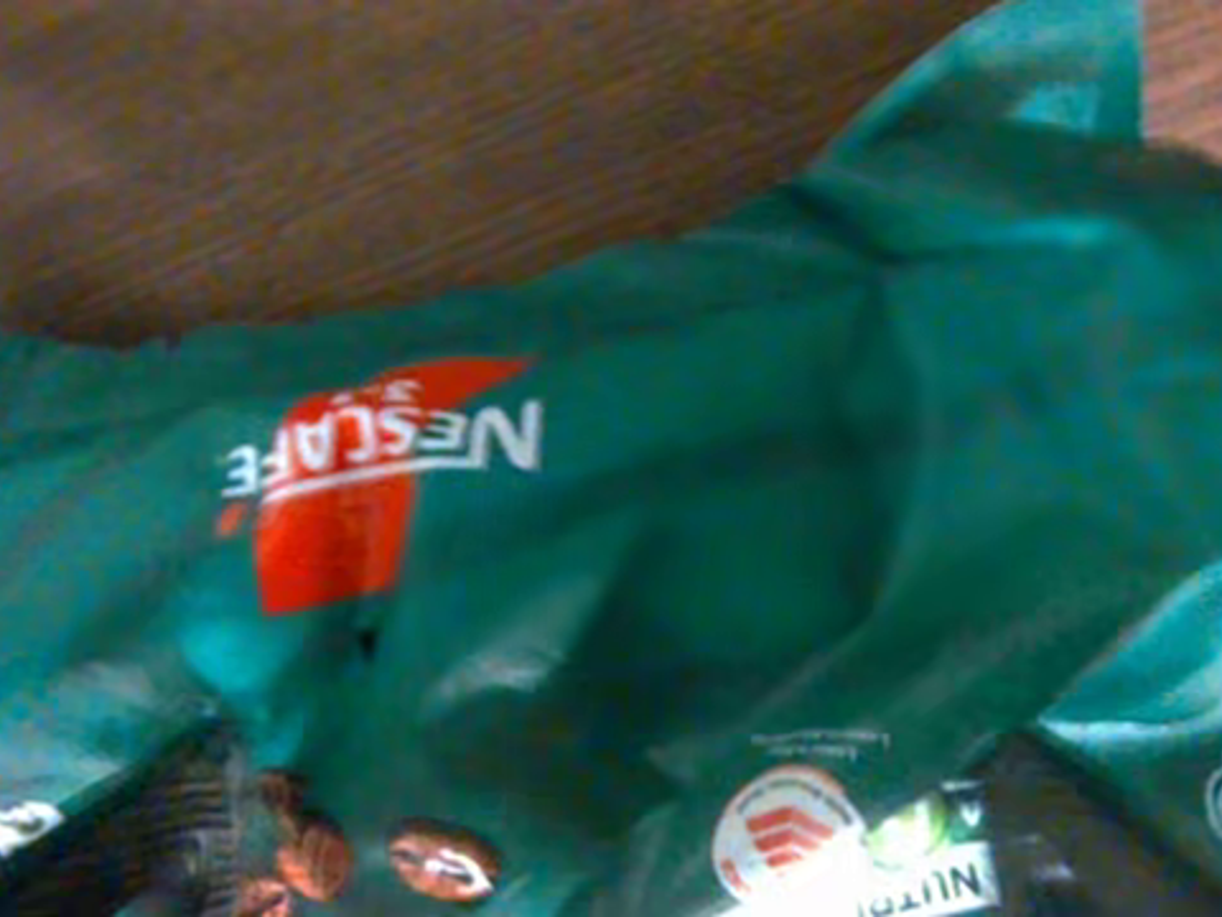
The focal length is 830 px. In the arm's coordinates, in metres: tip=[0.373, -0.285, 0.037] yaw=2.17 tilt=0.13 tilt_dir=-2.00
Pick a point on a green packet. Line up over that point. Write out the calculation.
Green packet: pixel (614, 559)
Spot straight below the gripper: (619, 759)
Gap right in the image ≈ -0.001 m
Gap up in the image ≈ 0.029 m
Image right, in the arm's axes = (cos(yaw), sin(yaw)) = (cos(2.17), sin(2.17)) = (-0.564, 0.826)
Image up, in the arm's axes = (-sin(yaw), cos(yaw)) = (-0.826, -0.564)
Move = gap right × image right + gap up × image up = -0.001 × (-0.564, 0.826) + 0.029 × (-0.826, -0.564) = (-0.023, -0.017) m
Goal = tip + move = (0.373, -0.285) + (-0.023, -0.017) = (0.350, -0.302) m
Distance to move = √((-0.023)² + (-0.017)²) = 0.029 m
Already lined up (within 0.02 m)? 0.029 ≥ 0.02, so no
